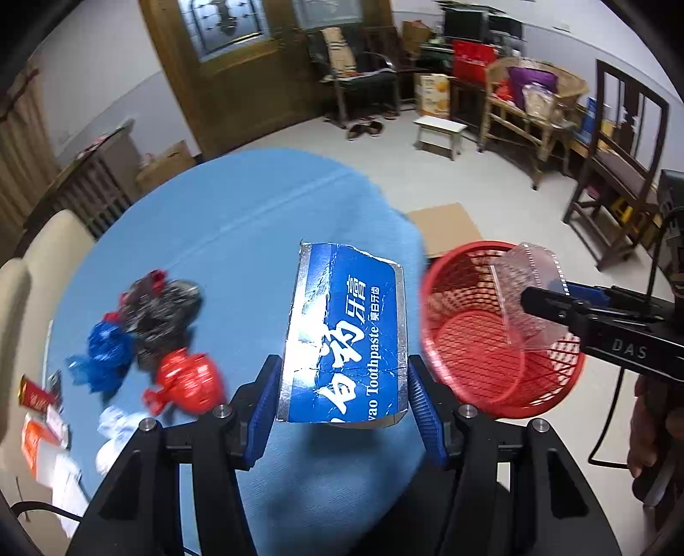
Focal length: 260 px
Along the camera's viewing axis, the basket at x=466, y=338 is 382 mm out.
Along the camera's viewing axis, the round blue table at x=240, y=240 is 334 mm out.
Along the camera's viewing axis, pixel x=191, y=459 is 62 mm out.
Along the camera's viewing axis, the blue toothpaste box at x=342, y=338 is 111 mm out.
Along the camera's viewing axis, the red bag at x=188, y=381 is 186 mm out.
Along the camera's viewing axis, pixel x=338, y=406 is 97 mm out.
